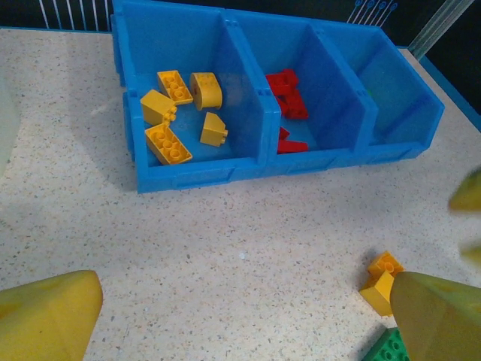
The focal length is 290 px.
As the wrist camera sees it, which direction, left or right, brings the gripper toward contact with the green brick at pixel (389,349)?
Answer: Right.
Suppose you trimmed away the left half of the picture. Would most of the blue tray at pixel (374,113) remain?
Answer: Yes.
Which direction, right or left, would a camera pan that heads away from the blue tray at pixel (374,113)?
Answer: Left.
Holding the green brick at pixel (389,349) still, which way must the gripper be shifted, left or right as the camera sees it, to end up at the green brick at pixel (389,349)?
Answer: Right.
